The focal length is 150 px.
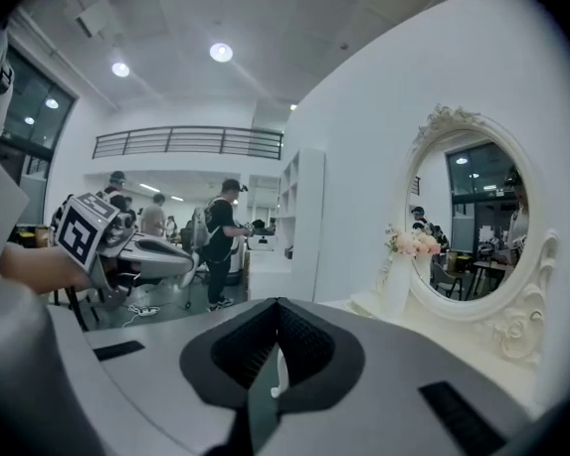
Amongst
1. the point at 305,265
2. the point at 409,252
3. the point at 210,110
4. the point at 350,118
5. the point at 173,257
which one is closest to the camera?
the point at 173,257

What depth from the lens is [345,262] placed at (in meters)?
0.946

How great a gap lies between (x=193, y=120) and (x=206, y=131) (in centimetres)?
55.7

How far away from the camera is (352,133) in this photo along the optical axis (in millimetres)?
896

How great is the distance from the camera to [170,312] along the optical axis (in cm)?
145.4

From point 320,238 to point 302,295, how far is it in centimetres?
54.5

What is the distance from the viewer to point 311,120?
1.645 m

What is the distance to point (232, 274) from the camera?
2.508 m

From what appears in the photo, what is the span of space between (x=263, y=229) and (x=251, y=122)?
9.402 ft

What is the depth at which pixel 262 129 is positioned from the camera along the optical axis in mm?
3468

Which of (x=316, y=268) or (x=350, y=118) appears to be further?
(x=316, y=268)

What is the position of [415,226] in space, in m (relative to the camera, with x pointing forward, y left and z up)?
(0.512, -0.534, 0.006)

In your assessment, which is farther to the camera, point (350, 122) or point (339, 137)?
point (339, 137)

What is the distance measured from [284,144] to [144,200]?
15.795 ft

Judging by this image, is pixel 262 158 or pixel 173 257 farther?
pixel 262 158

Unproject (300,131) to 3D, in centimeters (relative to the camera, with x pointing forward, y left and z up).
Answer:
(205.4, -25.4, 147.1)

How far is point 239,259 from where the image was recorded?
268.3 cm

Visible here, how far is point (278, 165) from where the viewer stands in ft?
11.566

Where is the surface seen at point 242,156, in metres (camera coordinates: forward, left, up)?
(3.368, 1.035, 1.753)

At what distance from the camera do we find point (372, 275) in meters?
0.704

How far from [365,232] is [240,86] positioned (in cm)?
450.8

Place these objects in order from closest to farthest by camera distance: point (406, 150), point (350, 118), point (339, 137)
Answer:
point (406, 150) < point (350, 118) < point (339, 137)

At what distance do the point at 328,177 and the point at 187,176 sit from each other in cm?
365.1
